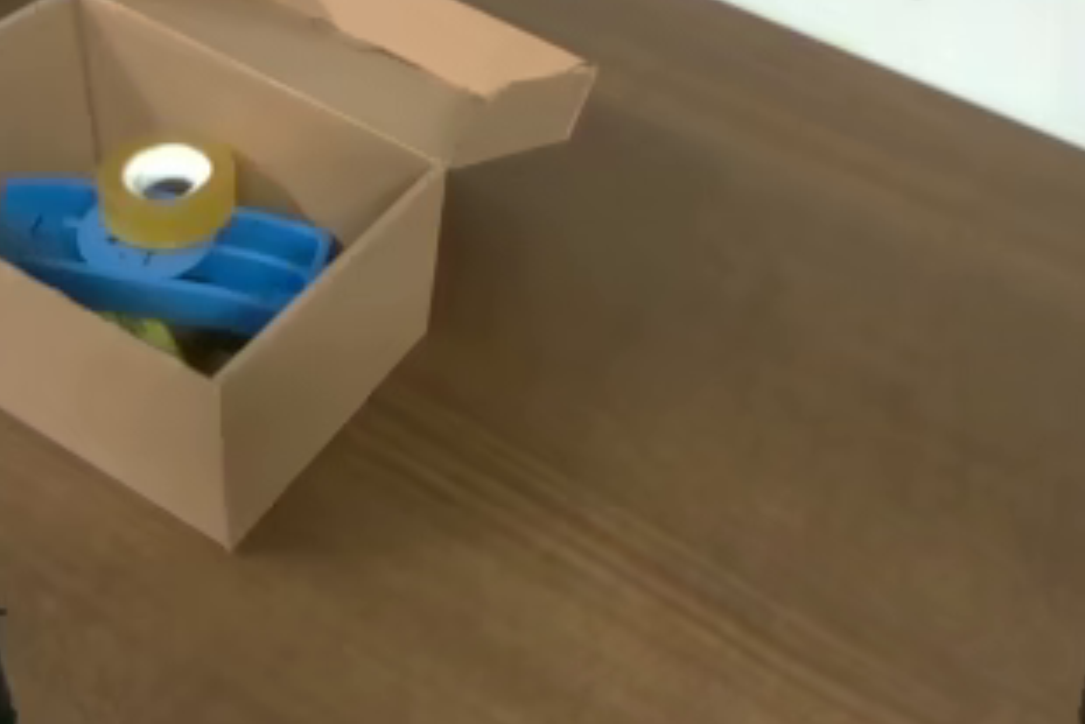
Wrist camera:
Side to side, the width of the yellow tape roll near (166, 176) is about 53 mm.
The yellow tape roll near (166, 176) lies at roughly 478 mm from the camera.
